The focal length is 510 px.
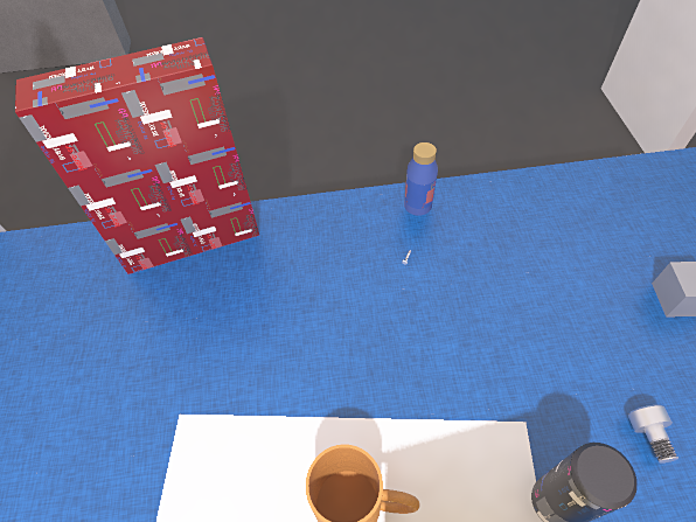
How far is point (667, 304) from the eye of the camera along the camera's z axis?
2.160 feet

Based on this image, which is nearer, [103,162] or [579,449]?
[579,449]

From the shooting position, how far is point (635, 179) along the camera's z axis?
0.798 metres

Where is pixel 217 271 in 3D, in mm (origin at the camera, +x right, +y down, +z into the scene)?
(-187, 15, 721)

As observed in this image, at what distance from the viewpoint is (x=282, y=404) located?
60.9cm

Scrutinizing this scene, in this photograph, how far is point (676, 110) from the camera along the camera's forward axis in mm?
1557

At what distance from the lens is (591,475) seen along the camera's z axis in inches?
16.97

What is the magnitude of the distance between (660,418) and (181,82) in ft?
2.024

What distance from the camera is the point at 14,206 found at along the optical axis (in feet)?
5.504

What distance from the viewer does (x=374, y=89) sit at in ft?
6.470

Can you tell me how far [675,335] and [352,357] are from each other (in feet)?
1.333

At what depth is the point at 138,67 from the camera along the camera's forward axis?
0.519m

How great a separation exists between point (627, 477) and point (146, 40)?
2.401 meters

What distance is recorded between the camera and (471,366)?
0.631 m

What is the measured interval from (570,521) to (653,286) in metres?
0.353

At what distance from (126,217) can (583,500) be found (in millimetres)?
578

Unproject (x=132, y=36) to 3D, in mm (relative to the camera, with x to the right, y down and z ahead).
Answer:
(-961, -995, 2234)

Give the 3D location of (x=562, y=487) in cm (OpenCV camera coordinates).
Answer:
(18.9, 20.1, 45.8)

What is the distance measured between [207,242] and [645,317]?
595 mm
